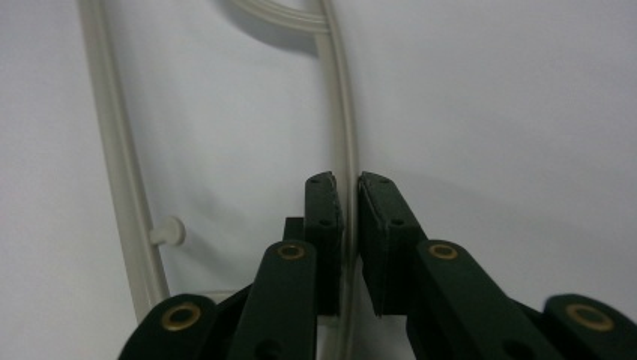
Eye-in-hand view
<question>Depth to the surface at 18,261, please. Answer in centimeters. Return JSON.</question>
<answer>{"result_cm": 13.0}</answer>
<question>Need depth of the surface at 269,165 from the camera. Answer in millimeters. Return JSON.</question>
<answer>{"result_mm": 124}</answer>
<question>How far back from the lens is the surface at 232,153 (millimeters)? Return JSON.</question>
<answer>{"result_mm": 127}</answer>
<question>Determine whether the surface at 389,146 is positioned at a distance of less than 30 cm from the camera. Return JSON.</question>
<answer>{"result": true}</answer>
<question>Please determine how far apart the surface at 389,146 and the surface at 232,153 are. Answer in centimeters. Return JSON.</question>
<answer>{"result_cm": 6.0}</answer>
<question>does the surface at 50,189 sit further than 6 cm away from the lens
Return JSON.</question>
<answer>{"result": true}</answer>
